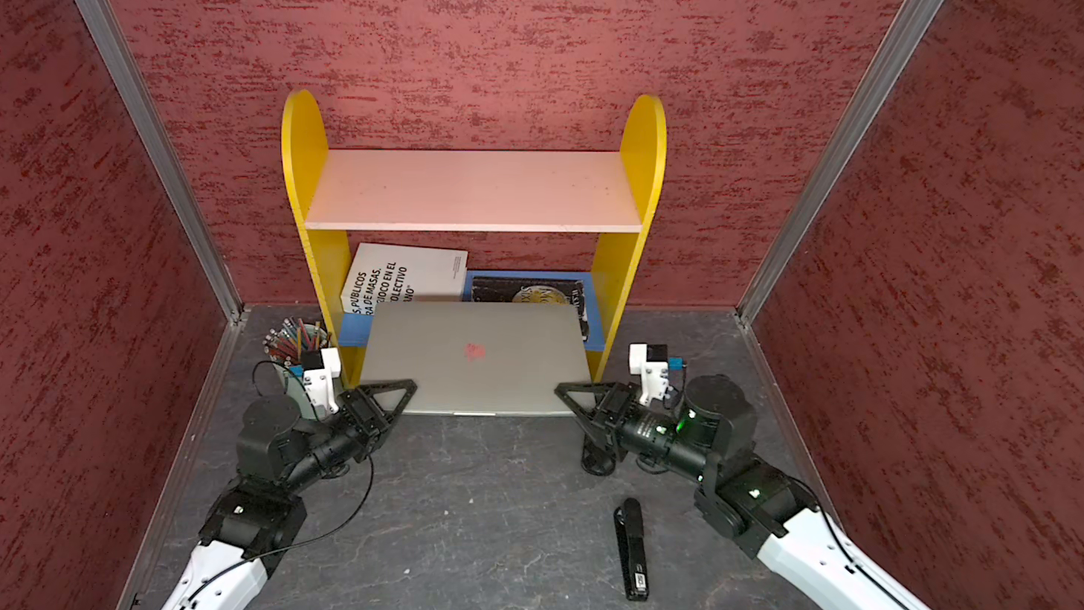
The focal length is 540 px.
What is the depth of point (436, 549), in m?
0.888
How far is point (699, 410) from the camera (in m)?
0.529
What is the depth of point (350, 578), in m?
0.857
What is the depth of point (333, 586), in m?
0.846
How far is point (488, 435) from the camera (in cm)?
103.0
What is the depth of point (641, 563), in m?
0.838
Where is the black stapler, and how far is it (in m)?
(636, 582), 0.821 m
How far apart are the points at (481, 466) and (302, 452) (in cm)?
47.7
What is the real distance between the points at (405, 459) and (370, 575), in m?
0.209
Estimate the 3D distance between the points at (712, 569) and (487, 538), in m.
0.367
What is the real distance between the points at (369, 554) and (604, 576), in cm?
37.9
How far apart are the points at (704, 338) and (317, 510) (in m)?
0.877
